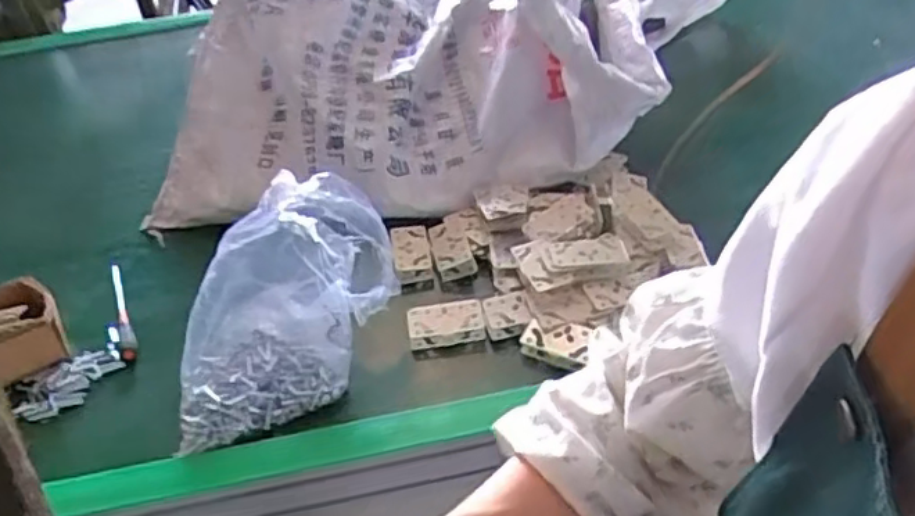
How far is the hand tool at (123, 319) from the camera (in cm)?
90.8
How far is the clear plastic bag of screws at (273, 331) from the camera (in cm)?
75.2
